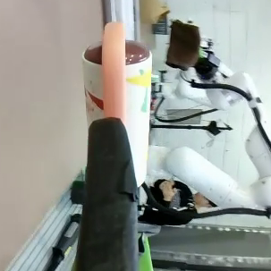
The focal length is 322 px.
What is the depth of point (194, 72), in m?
1.082
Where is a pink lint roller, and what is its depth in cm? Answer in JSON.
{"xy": [114, 97], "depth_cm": 16.8}
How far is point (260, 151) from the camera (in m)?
1.072
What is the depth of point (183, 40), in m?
0.912
